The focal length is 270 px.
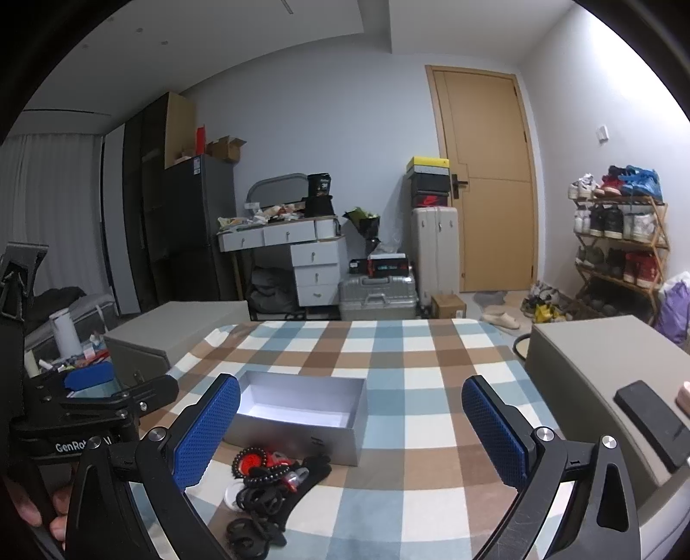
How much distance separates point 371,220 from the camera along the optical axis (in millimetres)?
1921

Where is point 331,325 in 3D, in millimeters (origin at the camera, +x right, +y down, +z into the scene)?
(-55, 66, 685)

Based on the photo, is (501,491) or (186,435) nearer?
(186,435)

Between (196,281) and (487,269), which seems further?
(487,269)

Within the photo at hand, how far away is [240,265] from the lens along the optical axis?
2.149 meters

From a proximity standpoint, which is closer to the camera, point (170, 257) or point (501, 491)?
point (501, 491)

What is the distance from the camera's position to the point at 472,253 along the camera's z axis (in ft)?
6.994

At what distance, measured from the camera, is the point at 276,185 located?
81.55 inches

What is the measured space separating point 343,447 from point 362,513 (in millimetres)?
78

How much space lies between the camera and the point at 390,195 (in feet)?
6.763

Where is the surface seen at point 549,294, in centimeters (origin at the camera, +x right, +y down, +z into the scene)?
(148.5, -4.1, 161.7)

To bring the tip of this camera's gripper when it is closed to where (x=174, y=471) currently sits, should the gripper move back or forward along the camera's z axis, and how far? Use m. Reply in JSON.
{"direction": "back", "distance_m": 0.076}

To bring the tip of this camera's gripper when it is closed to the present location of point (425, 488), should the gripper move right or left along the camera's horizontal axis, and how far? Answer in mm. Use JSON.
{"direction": "right", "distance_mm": 75}

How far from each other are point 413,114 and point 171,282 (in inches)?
103.93

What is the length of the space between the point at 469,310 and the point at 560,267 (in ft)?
3.158

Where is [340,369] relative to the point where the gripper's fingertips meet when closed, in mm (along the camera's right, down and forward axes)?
(-23, 91, 345)

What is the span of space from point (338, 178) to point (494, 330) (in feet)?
6.277

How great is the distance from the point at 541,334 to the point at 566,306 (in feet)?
5.192

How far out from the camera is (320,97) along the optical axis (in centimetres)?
184.5

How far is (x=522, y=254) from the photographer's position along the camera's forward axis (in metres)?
2.048

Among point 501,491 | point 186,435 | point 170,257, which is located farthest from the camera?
point 170,257

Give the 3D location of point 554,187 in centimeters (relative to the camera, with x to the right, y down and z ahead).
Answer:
(170.9, -95.0, 162.9)

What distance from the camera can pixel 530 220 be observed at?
1937mm

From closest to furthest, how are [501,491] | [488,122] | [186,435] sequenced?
[186,435] → [501,491] → [488,122]

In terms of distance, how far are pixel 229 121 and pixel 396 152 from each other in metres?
1.664

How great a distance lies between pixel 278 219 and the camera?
6.102ft

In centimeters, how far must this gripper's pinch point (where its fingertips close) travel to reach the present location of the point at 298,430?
17.5
